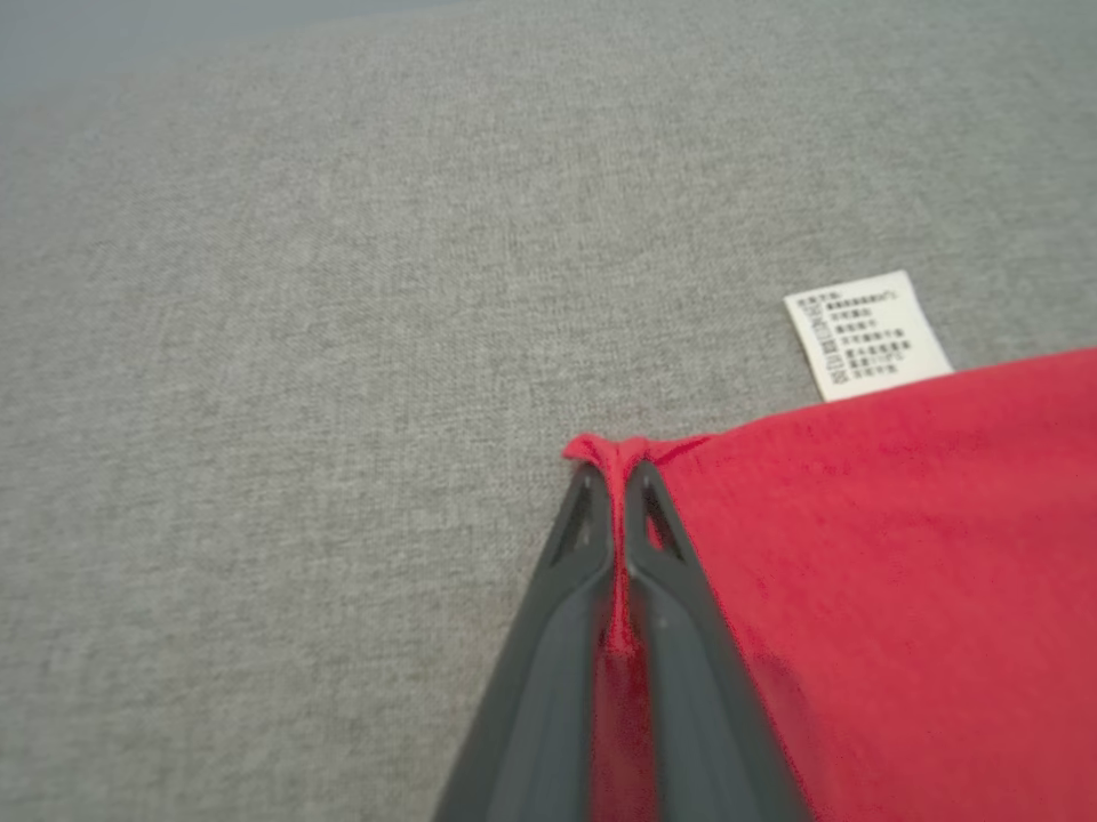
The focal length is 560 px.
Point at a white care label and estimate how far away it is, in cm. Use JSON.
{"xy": [873, 349], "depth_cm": 11.5}
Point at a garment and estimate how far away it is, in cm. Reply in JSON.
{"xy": [1030, 549], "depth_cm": 9.3}
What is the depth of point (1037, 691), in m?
0.083
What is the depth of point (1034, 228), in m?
0.130
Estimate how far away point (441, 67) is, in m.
0.179
